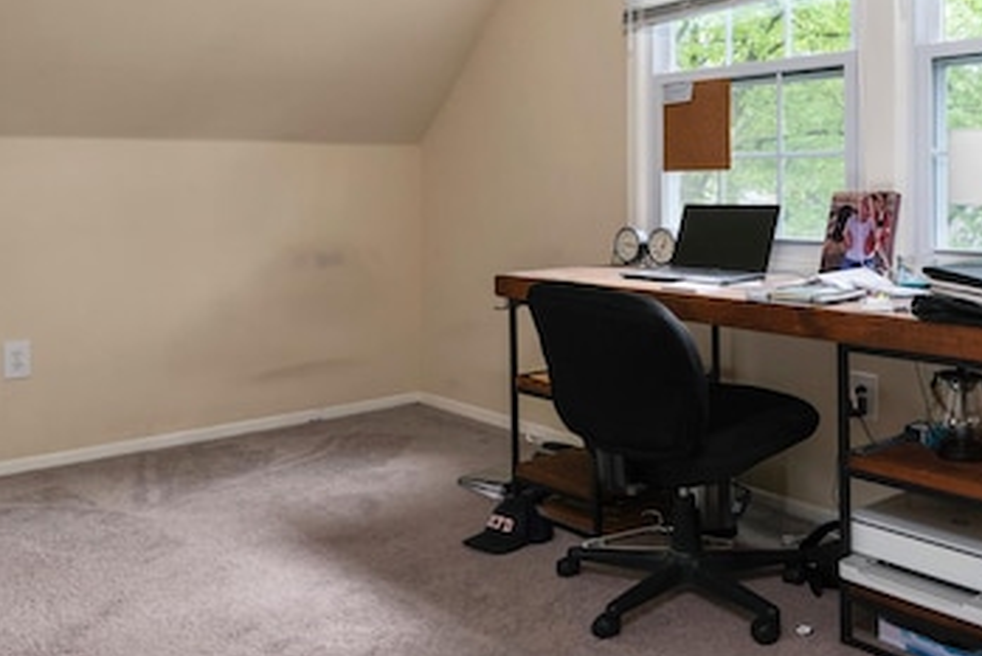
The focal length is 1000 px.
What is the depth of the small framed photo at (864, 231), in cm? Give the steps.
Edge pixels: (878, 190), (879, 272)
Real span ≈ 22.5 cm
Apparent span = √((879 − 878)² + (272 − 190)²) = 82 px
Distance = focal length × real span / apparent span = 1000 × 22.5 / 82 = 274.4 cm
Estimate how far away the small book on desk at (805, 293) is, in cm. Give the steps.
Edge pixels: (748, 293), (863, 293)
Real span ≈ 26.9 cm
Apparent span = 863 − 748 = 115 px
Distance = focal length × real span / apparent span = 1000 × 26.9 / 115 = 233.9 cm
